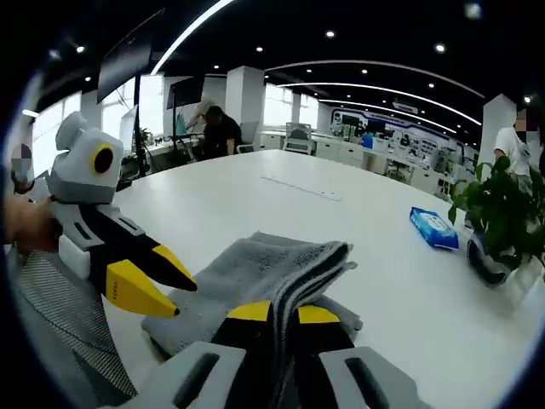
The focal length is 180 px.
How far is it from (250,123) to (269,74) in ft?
10.34

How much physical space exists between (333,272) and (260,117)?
4.67m

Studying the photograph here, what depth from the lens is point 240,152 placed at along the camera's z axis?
211.3cm

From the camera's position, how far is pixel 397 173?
3869 millimetres

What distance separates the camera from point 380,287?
22.4cm

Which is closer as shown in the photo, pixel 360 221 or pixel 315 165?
pixel 360 221

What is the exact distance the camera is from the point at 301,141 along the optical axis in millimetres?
2723

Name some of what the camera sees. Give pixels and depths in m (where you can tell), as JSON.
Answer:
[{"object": "blue packet", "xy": [433, 227], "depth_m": 0.328}, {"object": "towel", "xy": [272, 264]}, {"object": "potted plant", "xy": [498, 221]}]

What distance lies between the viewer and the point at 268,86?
14.715 feet

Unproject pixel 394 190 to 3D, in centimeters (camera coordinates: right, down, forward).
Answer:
(50.5, -11.8, 66.8)

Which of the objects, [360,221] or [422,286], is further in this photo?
[360,221]

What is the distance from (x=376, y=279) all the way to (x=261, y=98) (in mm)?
4671

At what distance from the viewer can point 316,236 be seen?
1.100 ft

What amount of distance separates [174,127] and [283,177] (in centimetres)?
159.6

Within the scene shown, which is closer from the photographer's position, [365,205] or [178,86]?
[365,205]

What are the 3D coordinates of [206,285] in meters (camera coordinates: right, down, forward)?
(-0.088, 0.082, 0.192)

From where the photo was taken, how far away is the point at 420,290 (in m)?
0.21

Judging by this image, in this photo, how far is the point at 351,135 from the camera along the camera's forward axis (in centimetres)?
510.8
